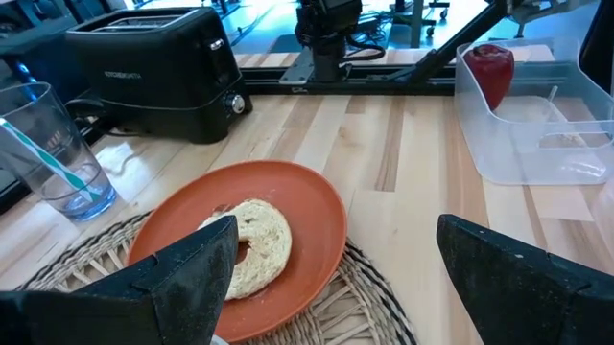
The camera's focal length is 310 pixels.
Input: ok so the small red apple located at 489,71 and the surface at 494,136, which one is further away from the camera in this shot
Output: The small red apple located at 489,71
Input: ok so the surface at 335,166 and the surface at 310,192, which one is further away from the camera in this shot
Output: The surface at 335,166
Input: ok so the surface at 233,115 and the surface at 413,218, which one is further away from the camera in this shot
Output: The surface at 233,115
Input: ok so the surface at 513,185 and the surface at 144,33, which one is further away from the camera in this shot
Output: The surface at 144,33
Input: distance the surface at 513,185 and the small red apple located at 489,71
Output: About 14.5 cm
